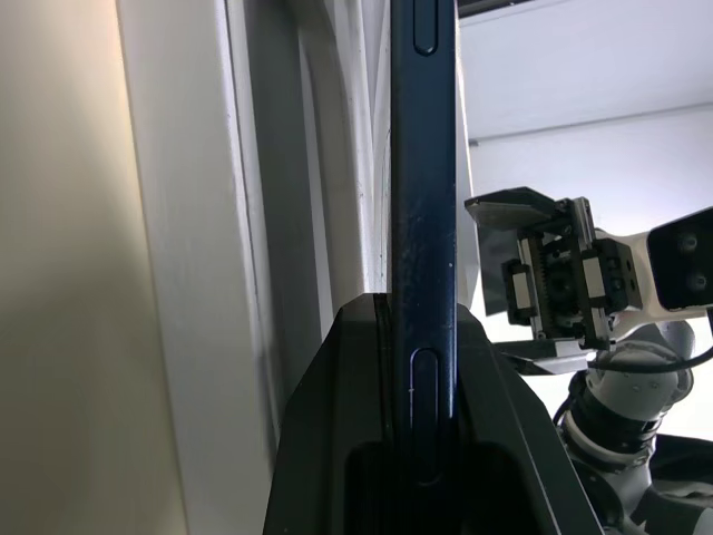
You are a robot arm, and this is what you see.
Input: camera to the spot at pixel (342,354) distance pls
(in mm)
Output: 70 millimeters
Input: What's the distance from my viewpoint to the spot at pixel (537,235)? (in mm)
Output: 227 millimeters
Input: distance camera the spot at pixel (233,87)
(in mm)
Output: 82 millimeters
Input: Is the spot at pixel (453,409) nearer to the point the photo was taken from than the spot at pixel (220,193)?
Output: Yes
